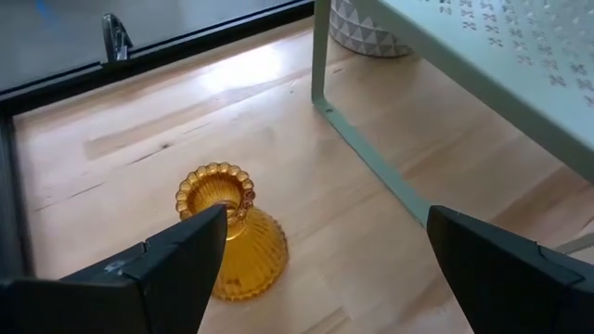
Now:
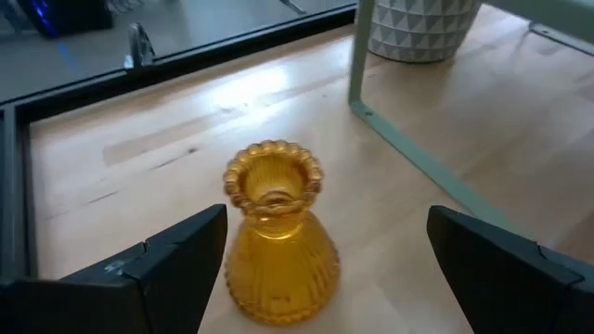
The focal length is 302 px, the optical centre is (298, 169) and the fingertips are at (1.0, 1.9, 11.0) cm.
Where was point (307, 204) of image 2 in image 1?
[246, 210]
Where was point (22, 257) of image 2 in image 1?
[18, 247]
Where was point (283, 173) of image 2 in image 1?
[227, 186]
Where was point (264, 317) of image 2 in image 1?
[221, 296]
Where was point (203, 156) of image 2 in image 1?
[176, 151]
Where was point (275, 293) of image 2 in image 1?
[228, 279]
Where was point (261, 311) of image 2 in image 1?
[219, 291]
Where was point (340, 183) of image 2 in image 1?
[298, 178]
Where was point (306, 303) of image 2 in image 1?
[253, 286]
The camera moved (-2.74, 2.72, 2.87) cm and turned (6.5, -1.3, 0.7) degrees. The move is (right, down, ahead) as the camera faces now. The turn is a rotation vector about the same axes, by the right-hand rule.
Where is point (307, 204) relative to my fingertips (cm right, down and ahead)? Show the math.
Match in image 1: (246, 210)
Lens distortion: small
Without the rotation = (246, 210) rotated by (-6.5, 1.3, -0.7) degrees = (253, 246)
Disparity in x = 253 − 307 = -54 px
Pixels from centre = 253 − 298 = -45 px
Depth = (focal length × move right − pixels from centre × move ahead) / disparity = (302 × (-2.74) − (-45) × 2.87) / (-54) = (-827.48 − (-129.15)) / (-54) = -698.33 / (-54) = 12.9 cm
Right of the camera = (x − centre x) × depth / focal length = (307 − 298) × 12.9 / 302 = 0.4 cm
Down from the camera = (y − centre y) × depth / focal length = (204 − 169) × 12.9 / 302 = 1.5 cm
From the fingertips = (right, down, depth) − fingertips = (0.4, 1.5, 12.9) − (1.0, 1.9, 11.0) = (-0.6, -0.4, 1.9) cm
Would closing now pinch that exact spot? no
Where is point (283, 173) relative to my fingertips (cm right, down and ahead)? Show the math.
Match in image 1: (227, 186)
Lens distortion: small
Without the rotation = (227, 186) rotated by (-6.5, 1.3, -0.7) degrees = (234, 221)
Disparity in x = 234 − 283 = -49 px
Pixels from centre = 234 − 298 = -64 px
Depth = (focal length × move right − pixels from centre × move ahead) / disparity = (302 × (-2.74) − (-64) × 2.87) / (-49) = (-827.48 − (-183.68)) / (-49) = -643.8 / (-49) = 13.1 cm
Right of the camera = (x − centre x) × depth / focal length = (283 − 298) × 13.1 / 302 = -0.7 cm
Down from the camera = (y − centre y) × depth / focal length = (173 − 169) × 13.1 / 302 = 0.2 cm
From the fingertips = (right, down, depth) − fingertips = (-0.7, 0.2, 13.1) − (1.0, 1.9, 11.0) = (-1.7, -1.7, 2.1) cm
Would closing now pinch that exact spot? no
